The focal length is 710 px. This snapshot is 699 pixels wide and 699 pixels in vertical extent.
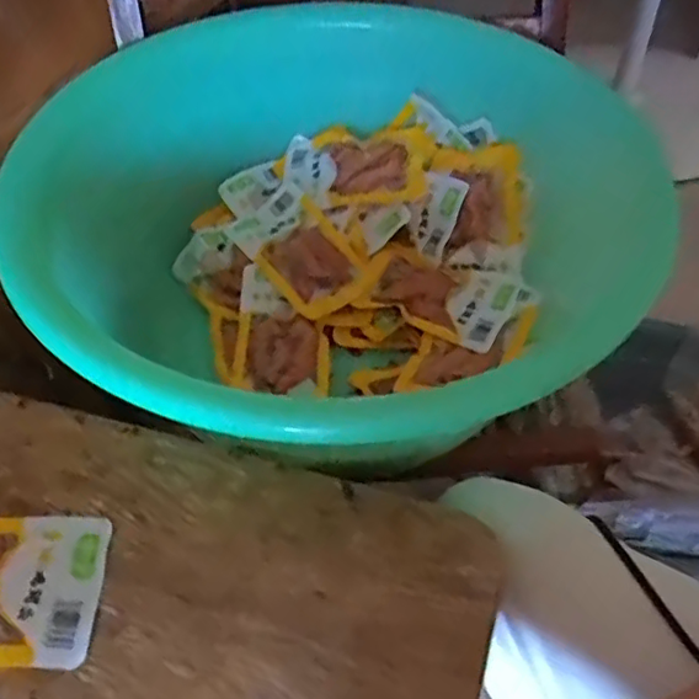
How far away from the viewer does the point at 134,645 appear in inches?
14.51

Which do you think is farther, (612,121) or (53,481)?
(612,121)

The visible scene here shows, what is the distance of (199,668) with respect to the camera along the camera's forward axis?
0.359 meters

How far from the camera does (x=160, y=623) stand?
37.5 centimetres

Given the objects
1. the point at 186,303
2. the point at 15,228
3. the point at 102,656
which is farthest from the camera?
the point at 186,303

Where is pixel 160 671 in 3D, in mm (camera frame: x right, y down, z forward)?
(-96, 164, 360)

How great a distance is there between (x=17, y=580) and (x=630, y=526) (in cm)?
58.4

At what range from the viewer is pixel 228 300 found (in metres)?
0.631

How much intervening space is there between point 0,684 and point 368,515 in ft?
0.685

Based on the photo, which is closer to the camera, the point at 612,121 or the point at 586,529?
the point at 586,529

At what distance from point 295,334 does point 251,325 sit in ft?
0.144

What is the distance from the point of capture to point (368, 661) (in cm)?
35.8

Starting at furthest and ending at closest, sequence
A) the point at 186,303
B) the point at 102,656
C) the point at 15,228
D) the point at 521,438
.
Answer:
1. the point at 186,303
2. the point at 521,438
3. the point at 15,228
4. the point at 102,656

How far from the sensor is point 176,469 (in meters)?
0.433

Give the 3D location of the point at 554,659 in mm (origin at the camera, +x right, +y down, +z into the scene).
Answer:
(114, 173, 395)

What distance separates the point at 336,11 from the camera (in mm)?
677

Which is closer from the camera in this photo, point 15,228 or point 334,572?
point 334,572

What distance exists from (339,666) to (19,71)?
2.705 feet

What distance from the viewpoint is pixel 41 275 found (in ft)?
1.471

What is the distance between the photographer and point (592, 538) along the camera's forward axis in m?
0.443

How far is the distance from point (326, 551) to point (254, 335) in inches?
10.30

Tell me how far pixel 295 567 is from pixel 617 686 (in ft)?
0.608

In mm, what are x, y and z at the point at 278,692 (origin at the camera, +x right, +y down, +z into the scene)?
(-35, 170, 351)
